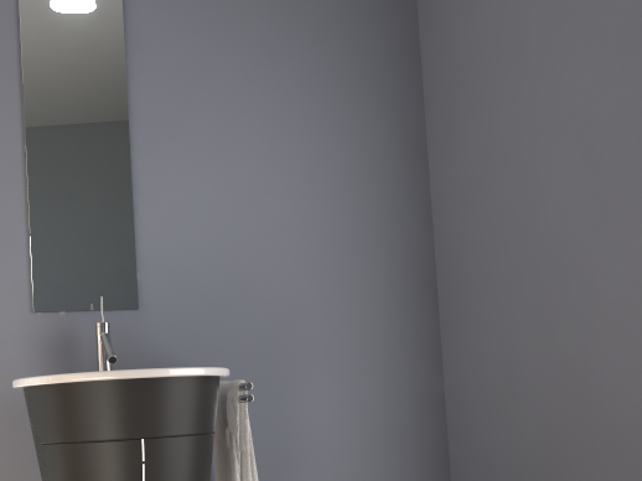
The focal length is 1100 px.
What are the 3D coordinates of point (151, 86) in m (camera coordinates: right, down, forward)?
(-0.59, -0.53, 3.85)

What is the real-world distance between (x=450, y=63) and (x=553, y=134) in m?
0.73

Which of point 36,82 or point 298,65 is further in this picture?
point 298,65

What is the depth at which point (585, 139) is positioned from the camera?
3239 millimetres

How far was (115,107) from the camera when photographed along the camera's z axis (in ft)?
12.4

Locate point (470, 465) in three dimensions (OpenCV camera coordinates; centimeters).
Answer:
(53, 80, 386)

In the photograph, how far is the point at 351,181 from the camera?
4055mm

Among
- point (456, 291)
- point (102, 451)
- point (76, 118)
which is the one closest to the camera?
point (102, 451)

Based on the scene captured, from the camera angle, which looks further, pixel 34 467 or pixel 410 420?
pixel 410 420

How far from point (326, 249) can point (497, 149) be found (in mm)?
705

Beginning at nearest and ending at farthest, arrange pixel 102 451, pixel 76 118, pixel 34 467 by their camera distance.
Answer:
pixel 102 451
pixel 34 467
pixel 76 118

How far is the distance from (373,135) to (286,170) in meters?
0.37

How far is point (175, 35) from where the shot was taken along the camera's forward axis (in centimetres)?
391

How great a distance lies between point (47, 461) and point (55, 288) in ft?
2.45

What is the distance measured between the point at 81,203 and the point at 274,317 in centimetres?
78

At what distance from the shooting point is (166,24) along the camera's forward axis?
391 centimetres

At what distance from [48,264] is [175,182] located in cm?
53

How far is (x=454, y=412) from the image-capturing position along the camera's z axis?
3978 mm

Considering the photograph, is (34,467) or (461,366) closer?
(34,467)

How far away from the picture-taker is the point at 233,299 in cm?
382

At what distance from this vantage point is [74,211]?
3.67m

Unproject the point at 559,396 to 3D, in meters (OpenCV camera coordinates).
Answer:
(0.72, 0.47, 3.35)

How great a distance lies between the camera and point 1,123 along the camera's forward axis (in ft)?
12.0
